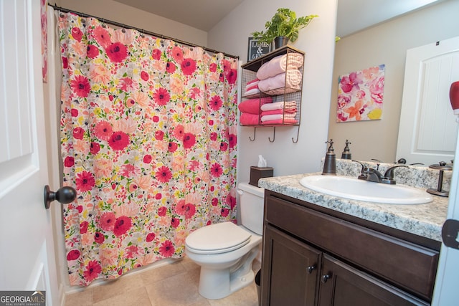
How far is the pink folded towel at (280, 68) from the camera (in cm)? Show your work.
Endpoints: (256, 73), (304, 58)
Actual size ~ 34.9 cm
Size in pixels = sqrt((304 - 256)**2 + (73 - 58)**2) = 50 px
Focal length ~ 200 px
Depth = focal length * actual size / size in pixels = 200 * 34.9 / 50 = 139.6 cm
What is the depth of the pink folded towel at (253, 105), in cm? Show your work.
Endpoints: (238, 106), (272, 102)
Actual size ~ 28.6 cm
Size in pixels = sqrt((272 - 238)**2 + (106 - 102)**2) = 34 px
Depth = focal length * actual size / size in pixels = 200 * 28.6 / 34 = 168.2 cm
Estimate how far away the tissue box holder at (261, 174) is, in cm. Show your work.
Endpoints: (249, 176), (273, 176)
Actual size ~ 19.9 cm
Size in pixels = 273 - 249 = 24 px
Depth = focal length * actual size / size in pixels = 200 * 19.9 / 24 = 165.8 cm
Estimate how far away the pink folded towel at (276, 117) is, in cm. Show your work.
Endpoints: (260, 119), (295, 116)
Actual size ~ 25.3 cm
Size in pixels = sqrt((295 - 260)**2 + (119 - 116)**2) = 35 px
Depth = focal length * actual size / size in pixels = 200 * 25.3 / 35 = 144.6 cm
